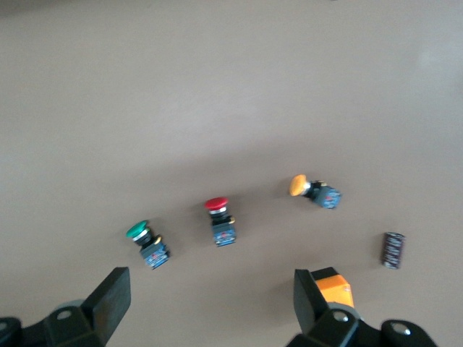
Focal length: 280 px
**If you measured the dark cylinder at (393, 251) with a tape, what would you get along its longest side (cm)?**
6.6 centimetres

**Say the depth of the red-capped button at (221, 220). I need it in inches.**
18.9 inches

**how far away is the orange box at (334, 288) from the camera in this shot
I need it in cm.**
47.0 centimetres

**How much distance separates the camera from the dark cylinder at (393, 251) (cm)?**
50.9 centimetres

